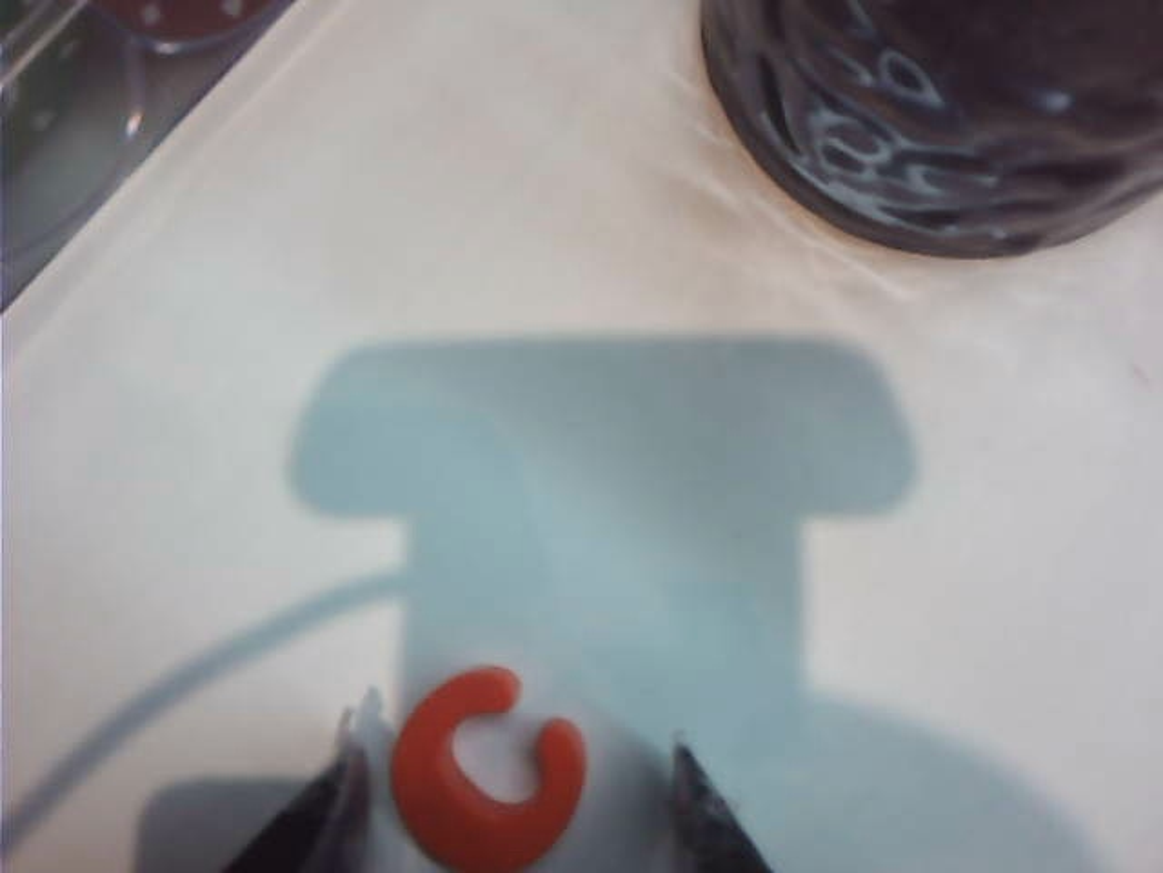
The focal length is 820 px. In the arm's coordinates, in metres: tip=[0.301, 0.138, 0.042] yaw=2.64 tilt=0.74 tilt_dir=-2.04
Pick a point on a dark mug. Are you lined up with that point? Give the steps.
Dark mug: at (958, 128)
Spot straight below the gripper: (528, 736)
Gap right in the picture ~ 0.046 m
Gap up in the picture ~ 0.066 m
Picture right, in the arm's axes = (cos(yaw), sin(yaw)) = (cos(2.64), sin(2.64)) = (-0.877, 0.481)
Picture up, in the arm's axes = (-sin(yaw), cos(yaw)) = (-0.481, -0.877)
Move = gap right * picture right + gap up * picture up = 0.046 * (-0.877, 0.481) + 0.066 * (-0.481, -0.877) = (-0.072, -0.036) m
Target = tip + move = (0.301, 0.138) + (-0.072, -0.036) = (0.229, 0.102) m
Length of the move = sqrt((-0.072)**2 + (-0.036)**2) = 0.080 m
Lined up (within 0.02 m)? 0.080 >= 0.02, so no
